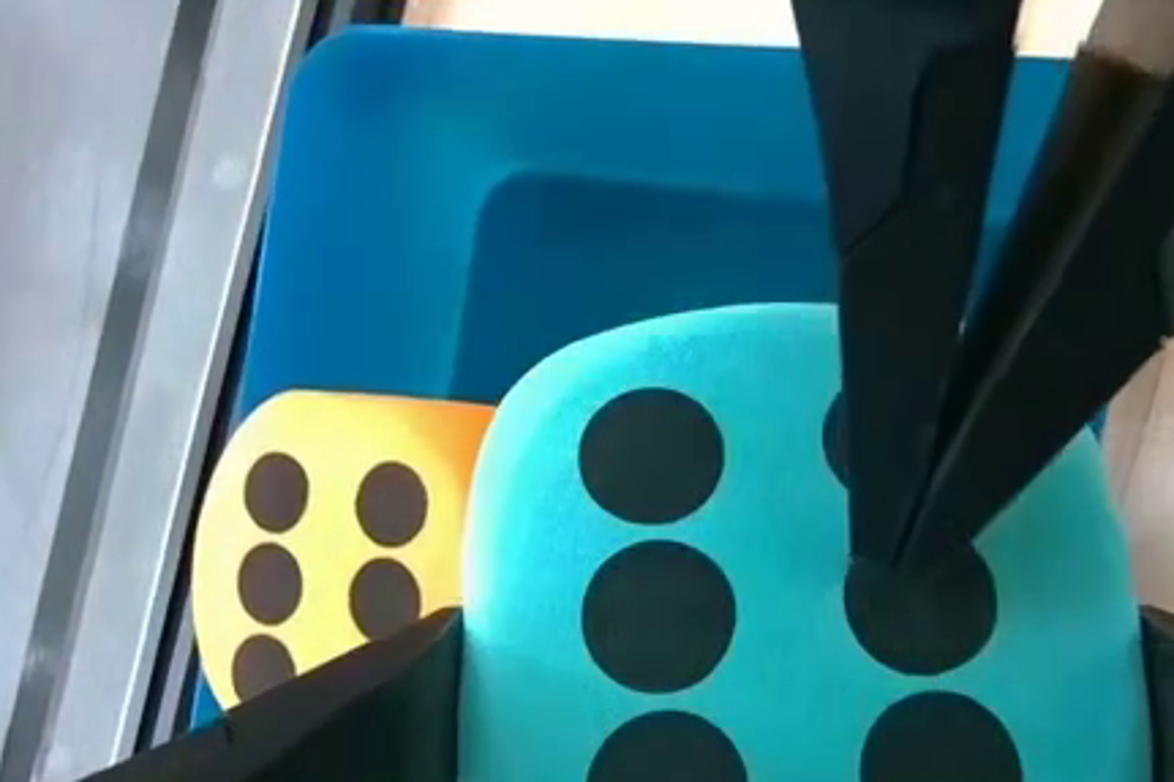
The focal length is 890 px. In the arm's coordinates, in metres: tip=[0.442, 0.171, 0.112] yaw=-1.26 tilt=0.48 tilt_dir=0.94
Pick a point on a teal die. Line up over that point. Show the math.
Teal die: at (769, 666)
Going straight down, the gripper lands at: (803, 638)
Gap right in the image ≈ -0.001 m
Gap up in the image ≈ -0.001 m
Image right, in the arm's axes = (cos(yaw), sin(yaw)) = (cos(-1.26), sin(-1.26)) = (0.306, -0.952)
Image up, in the arm's axes = (-sin(yaw), cos(yaw)) = (0.952, 0.306)
Move = gap right × image right + gap up × image up = -0.001 × (0.306, -0.952) + (-0.001) × (0.952, 0.306) = (-0.001, 0.001) m
Goal = tip + move = (0.442, 0.171) + (-0.001, 0.001) = (0.441, 0.172) m
Length of the move = √((-0.001)² + 0.001²) = 0.001 m
Already lined up (within 0.02 m)? 0.001 < 0.02, so yes
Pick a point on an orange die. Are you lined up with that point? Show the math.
Orange die: at (292, 557)
Going straight down, the gripper lands at: (803, 638)
Gap right in the image ≈ -0.116 m
Gap up in the image ≈ 0.008 m
Image right, in the arm's axes = (cos(yaw), sin(yaw)) = (cos(-1.26), sin(-1.26)) = (0.306, -0.952)
Image up, in the arm's axes = (-sin(yaw), cos(yaw)) = (0.952, 0.306)
Move = gap right × image right + gap up × image up = -0.116 × (0.306, -0.952) + 0.008 × (0.952, 0.306) = (-0.028, 0.113) m
Goal = tip + move = (0.442, 0.171) + (-0.028, 0.113) = (0.414, 0.284) m
Length of the move = √((-0.028)² + 0.113²) = 0.116 m
Lined up (within 0.02 m)? 0.116 ≥ 0.02, so no
